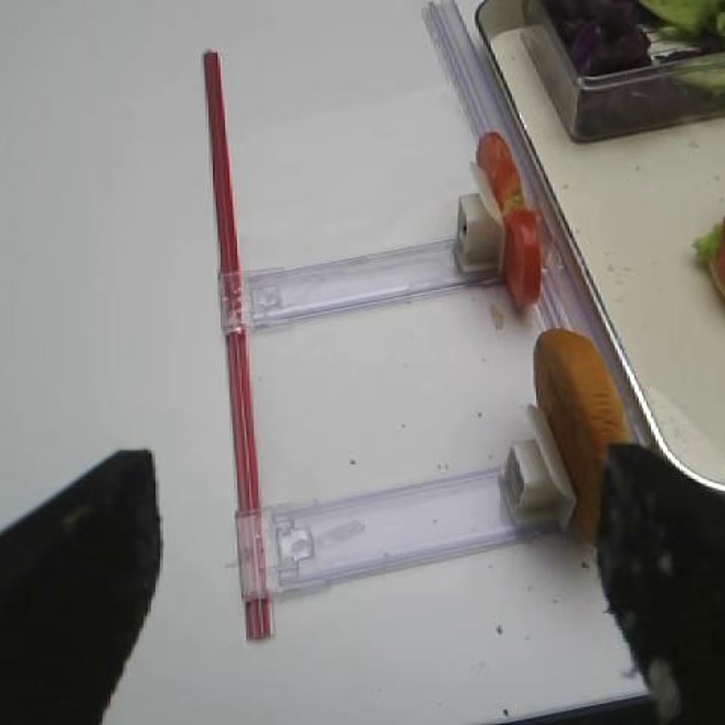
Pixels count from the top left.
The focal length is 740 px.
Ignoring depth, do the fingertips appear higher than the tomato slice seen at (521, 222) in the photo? no
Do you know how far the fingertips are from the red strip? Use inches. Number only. 10.0
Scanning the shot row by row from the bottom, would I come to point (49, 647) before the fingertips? yes
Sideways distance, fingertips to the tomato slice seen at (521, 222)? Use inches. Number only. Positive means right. +2.8
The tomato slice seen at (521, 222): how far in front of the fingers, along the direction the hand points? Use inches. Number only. 9.6
